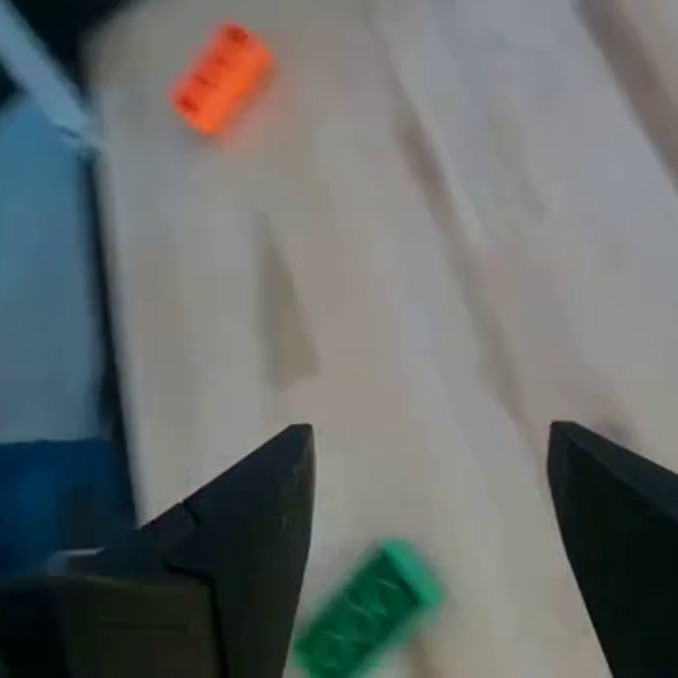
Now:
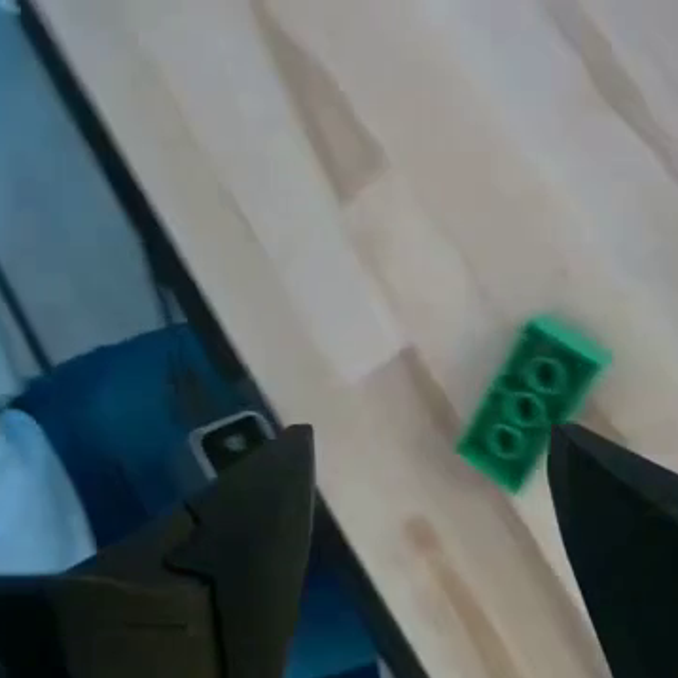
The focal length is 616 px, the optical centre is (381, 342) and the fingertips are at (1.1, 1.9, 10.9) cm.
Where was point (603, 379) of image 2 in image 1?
[432, 616]
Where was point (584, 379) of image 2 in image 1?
[415, 612]
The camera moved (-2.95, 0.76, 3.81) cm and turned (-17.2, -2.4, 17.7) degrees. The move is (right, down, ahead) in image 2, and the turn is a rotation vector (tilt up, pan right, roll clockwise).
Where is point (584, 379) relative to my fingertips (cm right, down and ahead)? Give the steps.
Match in image 1: (415, 612)
Lens distortion: small
Corrected for the turn = (415, 612) rotated by (17.2, 2.4, -17.7) degrees = (485, 391)
Disparity in x = 485 - 584 = -99 px
Pixels from centre = 485 - 381 = 104 px
Depth = (focal length * move right - pixels from centre * move ahead) / disparity = (616 * (-2.95) - 104 * 3.81) / (-99) = (-1817.2 - 396.24) / (-99) = -2213.44 / (-99) = 22.4 cm
Right of the camera = (x - centre x) * depth / focal length = (584 - 381) * 22.4 / 616 = 7.4 cm
Down from the camera = (y - centre y) * depth / focal length = (379 - 342) * 22.4 / 616 = 1.3 cm
Offset = (right, down, depth) - fingertips = (7.4, 1.3, 22.4) - (1.1, 1.9, 10.9) = (6.3, -0.6, 11.5) cm
Between the fingers? no
